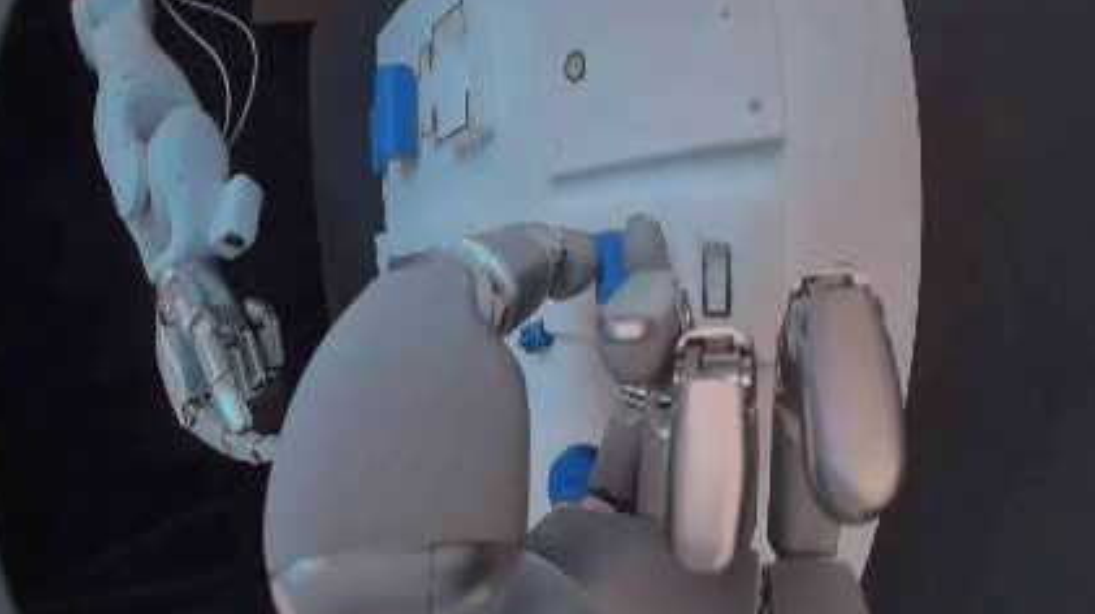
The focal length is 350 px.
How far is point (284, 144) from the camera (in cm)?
46.8
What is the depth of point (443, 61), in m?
0.20
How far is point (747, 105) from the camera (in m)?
0.11
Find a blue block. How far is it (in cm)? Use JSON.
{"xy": [396, 94], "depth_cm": 23.3}
